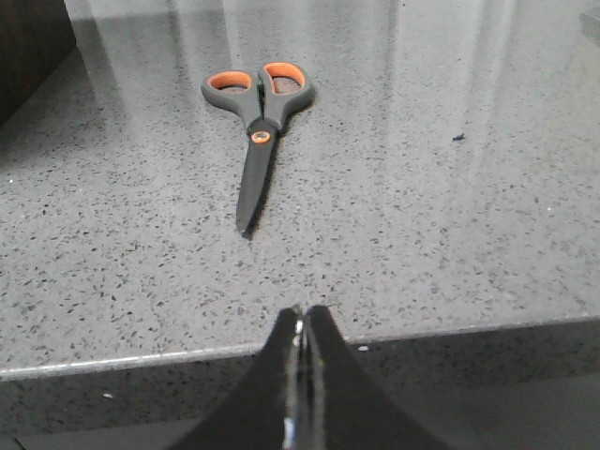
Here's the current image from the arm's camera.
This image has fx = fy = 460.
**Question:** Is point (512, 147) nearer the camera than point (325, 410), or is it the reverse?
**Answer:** point (325, 410)

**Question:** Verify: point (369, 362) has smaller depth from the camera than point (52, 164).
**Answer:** yes

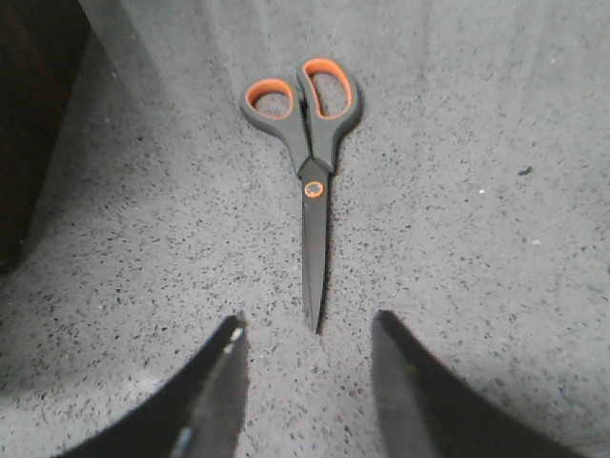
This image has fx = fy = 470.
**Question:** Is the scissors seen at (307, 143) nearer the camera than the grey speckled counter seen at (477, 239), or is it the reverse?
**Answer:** the grey speckled counter

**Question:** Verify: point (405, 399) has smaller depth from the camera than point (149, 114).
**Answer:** yes

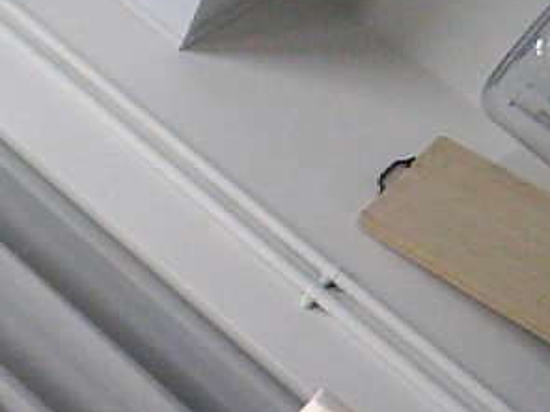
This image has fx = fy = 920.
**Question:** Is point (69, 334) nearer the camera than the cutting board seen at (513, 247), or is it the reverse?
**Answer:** point (69, 334)

